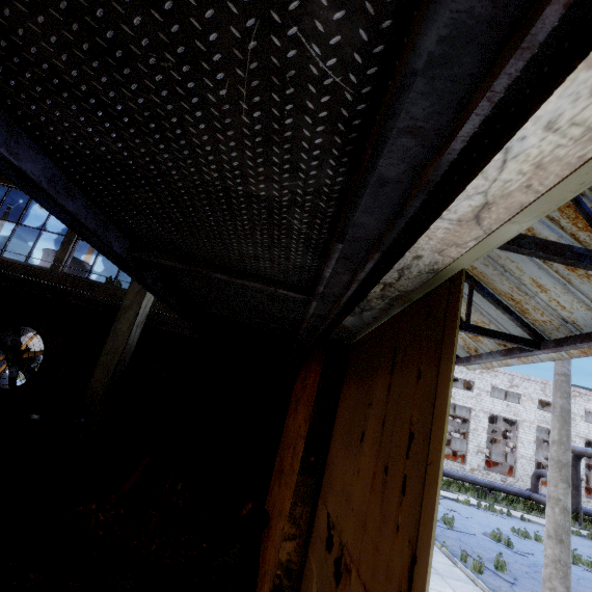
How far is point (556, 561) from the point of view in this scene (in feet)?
24.6

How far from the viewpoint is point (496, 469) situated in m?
33.6

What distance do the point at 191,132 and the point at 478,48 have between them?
43.6 inches

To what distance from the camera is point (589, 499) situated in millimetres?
30865

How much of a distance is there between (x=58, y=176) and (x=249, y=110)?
1.55m

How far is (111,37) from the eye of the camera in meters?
1.11

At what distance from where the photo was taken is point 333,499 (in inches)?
125

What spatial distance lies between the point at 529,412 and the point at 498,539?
75.4 ft

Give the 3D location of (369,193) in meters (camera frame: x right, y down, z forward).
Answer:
(0.30, -0.42, 1.40)

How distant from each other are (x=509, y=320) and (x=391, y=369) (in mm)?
1571

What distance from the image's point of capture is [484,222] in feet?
4.59

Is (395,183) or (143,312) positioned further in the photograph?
(143,312)

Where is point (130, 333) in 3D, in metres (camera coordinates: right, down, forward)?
(-3.78, 0.87, 7.38)

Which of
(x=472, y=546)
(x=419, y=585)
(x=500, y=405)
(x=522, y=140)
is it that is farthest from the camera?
(x=500, y=405)

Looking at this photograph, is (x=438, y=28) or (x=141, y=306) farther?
(x=141, y=306)

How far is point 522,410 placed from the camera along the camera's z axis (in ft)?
107

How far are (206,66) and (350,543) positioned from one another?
9.61 ft

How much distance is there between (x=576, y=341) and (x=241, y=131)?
295 cm

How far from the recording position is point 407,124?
41.0 inches

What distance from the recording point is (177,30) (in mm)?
1033

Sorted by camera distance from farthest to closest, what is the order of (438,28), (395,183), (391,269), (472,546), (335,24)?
1. (472,546)
2. (391,269)
3. (395,183)
4. (335,24)
5. (438,28)

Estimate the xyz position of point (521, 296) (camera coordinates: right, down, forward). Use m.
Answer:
(1.93, 0.01, 2.94)

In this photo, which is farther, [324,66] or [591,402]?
[591,402]
